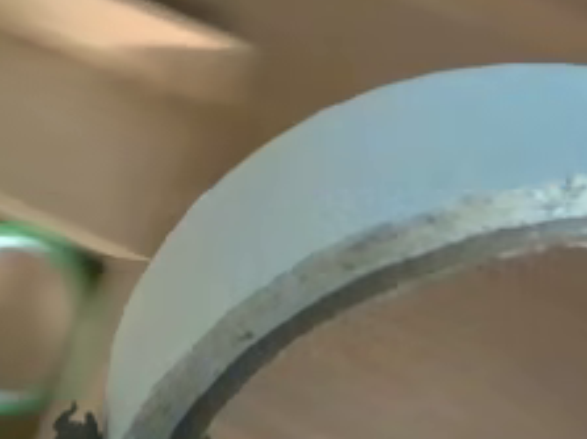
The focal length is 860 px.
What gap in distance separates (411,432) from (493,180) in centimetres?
42.0

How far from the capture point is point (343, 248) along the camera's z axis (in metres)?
0.068

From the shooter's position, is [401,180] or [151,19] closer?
[401,180]

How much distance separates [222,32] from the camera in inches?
19.03

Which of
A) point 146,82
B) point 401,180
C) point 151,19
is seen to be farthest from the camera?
point 146,82

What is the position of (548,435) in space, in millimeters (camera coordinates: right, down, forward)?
(129, 111, 483)

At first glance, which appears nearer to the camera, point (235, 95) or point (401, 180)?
point (401, 180)

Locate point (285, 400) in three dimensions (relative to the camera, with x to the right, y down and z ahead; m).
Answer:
(-0.006, 0.094, 0.461)

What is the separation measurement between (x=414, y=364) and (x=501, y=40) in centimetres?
19.0

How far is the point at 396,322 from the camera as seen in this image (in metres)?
0.477

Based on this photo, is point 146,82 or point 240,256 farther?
point 146,82

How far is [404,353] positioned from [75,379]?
0.174 meters

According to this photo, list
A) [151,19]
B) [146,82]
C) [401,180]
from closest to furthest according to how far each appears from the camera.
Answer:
[401,180], [151,19], [146,82]

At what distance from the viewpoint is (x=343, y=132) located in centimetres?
8.2

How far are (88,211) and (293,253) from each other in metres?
0.308

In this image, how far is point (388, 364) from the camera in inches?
18.63

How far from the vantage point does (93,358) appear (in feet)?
1.425

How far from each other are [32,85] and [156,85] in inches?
3.01

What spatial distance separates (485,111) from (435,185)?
1.4 cm

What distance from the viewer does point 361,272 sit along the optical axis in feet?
0.227

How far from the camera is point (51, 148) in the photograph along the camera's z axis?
386 millimetres

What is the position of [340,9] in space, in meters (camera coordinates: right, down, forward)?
(0.026, -0.122, 0.497)

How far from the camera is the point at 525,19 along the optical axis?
51.5 cm
